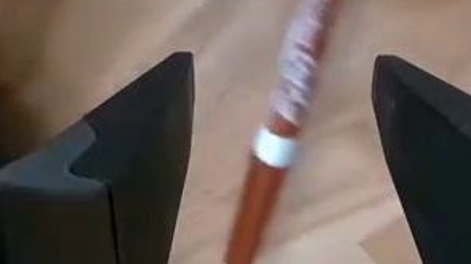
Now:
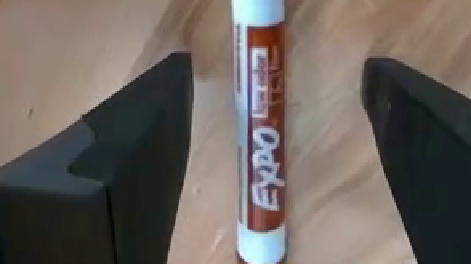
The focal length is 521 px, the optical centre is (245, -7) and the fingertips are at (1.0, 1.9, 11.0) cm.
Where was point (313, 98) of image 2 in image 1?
[352, 47]
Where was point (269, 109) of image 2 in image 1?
[315, 42]
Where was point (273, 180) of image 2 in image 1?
[299, 98]
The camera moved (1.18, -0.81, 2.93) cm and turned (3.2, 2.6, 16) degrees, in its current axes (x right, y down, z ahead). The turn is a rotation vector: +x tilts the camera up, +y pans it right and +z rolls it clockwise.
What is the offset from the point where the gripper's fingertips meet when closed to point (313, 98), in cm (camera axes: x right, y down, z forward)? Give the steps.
In image 1: (352, 47)
Lens distortion: small
Without the rotation = (352, 47) rotated by (-3.2, -2.6, -16) degrees = (343, 47)
Parallax in y = 47 - 98 = -51 px
Pixels from centre = 47 - (-7) = 54 px
Depth = (focal length × move down - pixels from centre × move ahead) / parallax = (521 × (-0.81) - 54 × 2.93) / (-51) = (-422.01 - 158.22) / (-51) = -580.23 / (-51) = 11.4 cm
Right of the camera = (x - centre x) × depth / focal length = (313 - 245) × 11.4 / 521 = 1.5 cm
Down from the camera = (y - centre y) × depth / focal length = (98 - (-7)) × 11.4 / 521 = 2.3 cm
Offset = (right, down, depth) - fingertips = (1.5, 2.3, 11.4) - (1.0, 1.9, 11.0) = (0.5, 0.4, 0.4) cm
Would closing now pinch that exact spot? yes
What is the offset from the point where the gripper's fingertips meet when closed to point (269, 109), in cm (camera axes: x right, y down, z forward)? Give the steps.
In image 1: (315, 42)
Lens distortion: small
Without the rotation = (315, 42) rotated by (-3.2, -2.6, -16) degrees = (306, 53)
Parallax in y = 53 - 109 = -56 px
Pixels from centre = 53 - (-7) = 60 px
Depth = (focal length × move down - pixels from centre × move ahead) / parallax = (521 × (-0.81) - 60 × 2.93) / (-56) = (-422.01 - 175.8) / (-56) = -597.81 / (-56) = 10.7 cm
Right of the camera = (x - centre x) × depth / focal length = (269 - 245) × 10.7 / 521 = 0.5 cm
Down from the camera = (y - centre y) × depth / focal length = (109 - (-7)) × 10.7 / 521 = 2.4 cm
Offset = (right, down, depth) - fingertips = (0.5, 2.4, 10.7) - (1.0, 1.9, 11.0) = (-0.5, 0.5, -0.3) cm
Would closing now pinch that exact spot? yes
